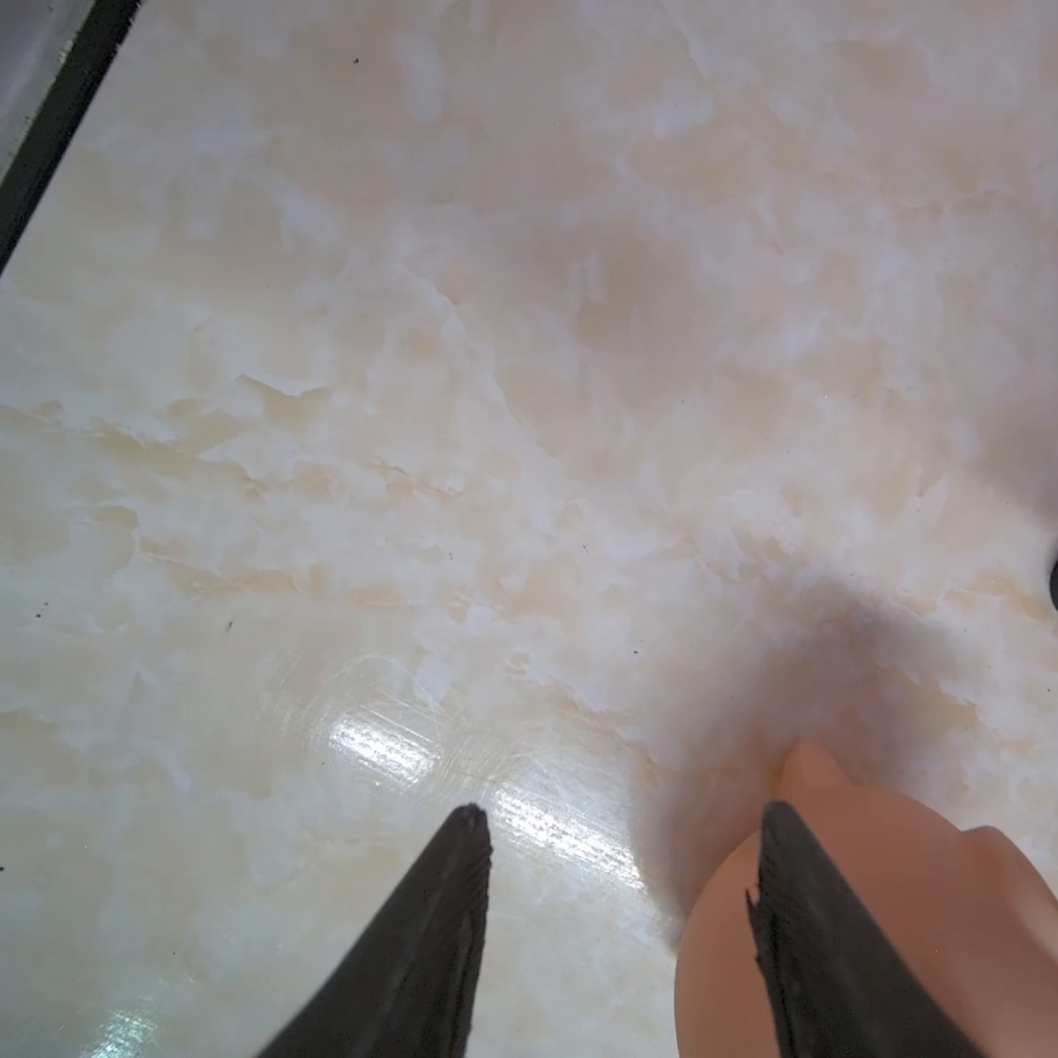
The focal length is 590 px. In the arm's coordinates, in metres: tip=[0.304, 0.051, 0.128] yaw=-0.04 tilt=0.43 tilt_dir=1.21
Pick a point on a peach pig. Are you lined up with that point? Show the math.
Peach pig: pixel (906, 897)
Spot straight below the gripper: (568, 635)
Error right in the image: about 0.082 m
Error up in the image: about -0.048 m
Image right, in the arm's axes = (cos(yaw), sin(yaw)) = (cos(-0.04), sin(-0.04)) = (0.999, -0.040)
Image up, in the arm's axes = (-sin(yaw), cos(yaw)) = (0.040, 0.999)
Move = error right * image right + error up * image up = 0.082 * (0.999, -0.040) + (-0.048) * (0.040, 0.999) = (0.080, -0.051) m
New position = tip + move = (0.304, 0.051) + (0.080, -0.051) = (0.384, 0.000) m
Length of the move = sqrt(0.080^2 + (-0.051)^2) = 0.095 m
Lined up (within 0.02 m)? 0.095 >= 0.02, so no
